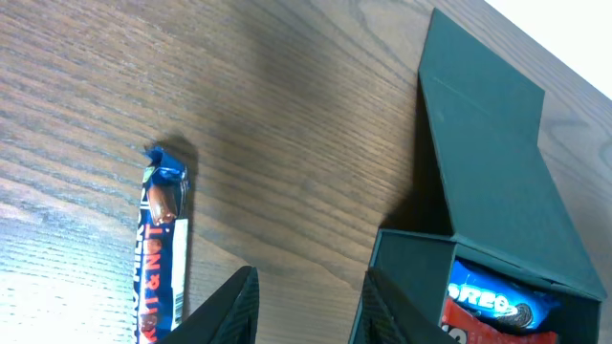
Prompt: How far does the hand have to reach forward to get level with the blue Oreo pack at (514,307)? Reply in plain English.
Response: Close to 12.5 cm.

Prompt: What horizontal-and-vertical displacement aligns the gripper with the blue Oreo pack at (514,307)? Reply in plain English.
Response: Jog 18.7 cm right and 15.9 cm down.

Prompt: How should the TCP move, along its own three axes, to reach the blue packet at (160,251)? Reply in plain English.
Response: It's 8.6 cm left, 4.9 cm down and 7.1 cm forward in the gripper's frame.

